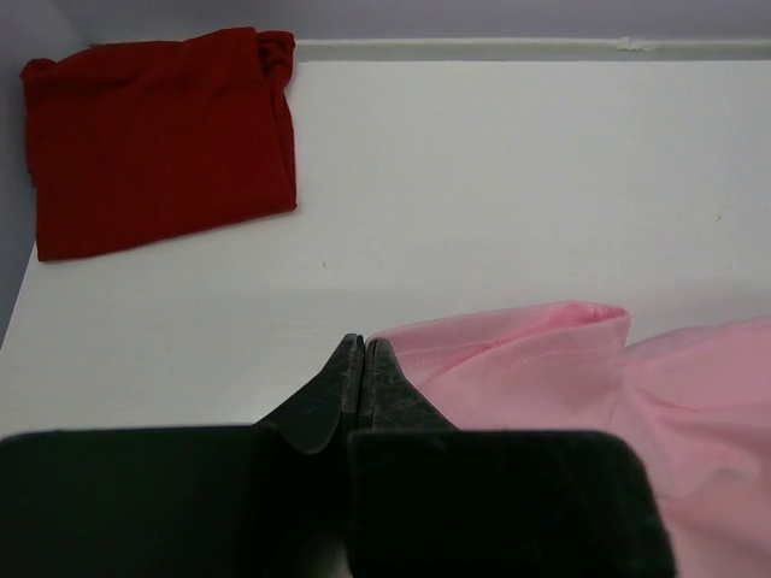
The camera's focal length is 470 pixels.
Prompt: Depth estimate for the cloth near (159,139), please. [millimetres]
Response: The depth is 446 millimetres.

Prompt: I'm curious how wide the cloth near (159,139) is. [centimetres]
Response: Close to 24.9 centimetres.

